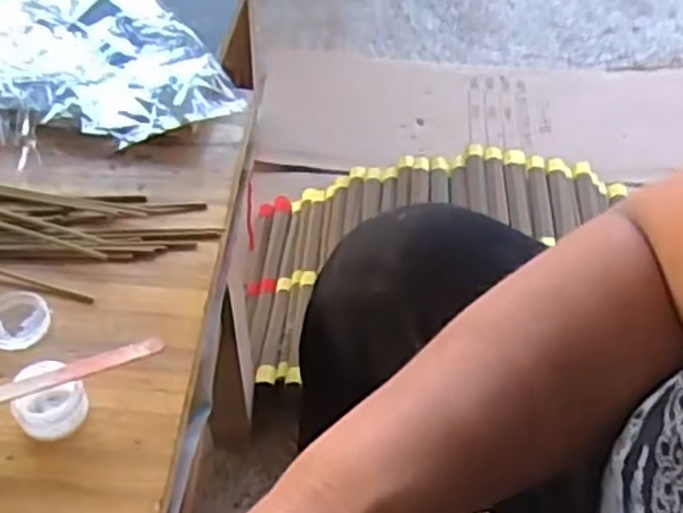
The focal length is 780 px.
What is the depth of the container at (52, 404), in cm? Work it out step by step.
Edge pixels: (49, 359), (49, 442)
Real size ≈ 4.4 cm
Apparent size = 442 − 359 = 83 px
Distance = focal length × real size ÷ apparent size = 780 × 4.4 ÷ 83 = 41.3 cm
